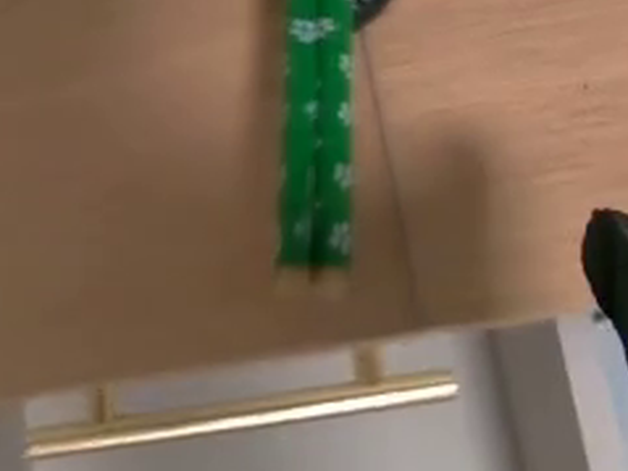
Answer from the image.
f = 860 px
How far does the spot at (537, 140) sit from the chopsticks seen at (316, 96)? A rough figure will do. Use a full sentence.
The actual distance between the chopsticks seen at (316, 96) and the spot at (537, 140) is close to 5 centimeters.
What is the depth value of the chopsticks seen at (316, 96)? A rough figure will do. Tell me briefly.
The chopsticks seen at (316, 96) sits 20 centimeters from the camera.
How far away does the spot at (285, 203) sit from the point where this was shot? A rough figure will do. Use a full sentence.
Looking through the camera, the spot at (285, 203) is about 19 centimeters away.
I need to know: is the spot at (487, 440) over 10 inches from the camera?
yes
